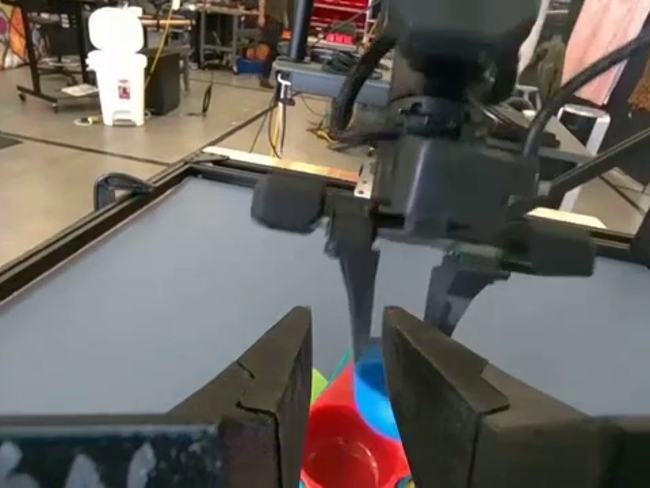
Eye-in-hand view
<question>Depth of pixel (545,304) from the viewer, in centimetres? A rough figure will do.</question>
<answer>About 51 centimetres</answer>
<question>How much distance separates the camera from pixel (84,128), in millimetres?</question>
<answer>About 3481 millimetres</answer>
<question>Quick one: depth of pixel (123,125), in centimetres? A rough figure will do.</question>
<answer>About 370 centimetres</answer>
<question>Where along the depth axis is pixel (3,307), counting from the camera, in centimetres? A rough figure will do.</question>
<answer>About 37 centimetres</answer>
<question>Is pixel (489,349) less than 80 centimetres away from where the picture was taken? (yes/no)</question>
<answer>Yes</answer>
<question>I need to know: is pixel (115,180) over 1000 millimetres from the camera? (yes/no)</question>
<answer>No</answer>
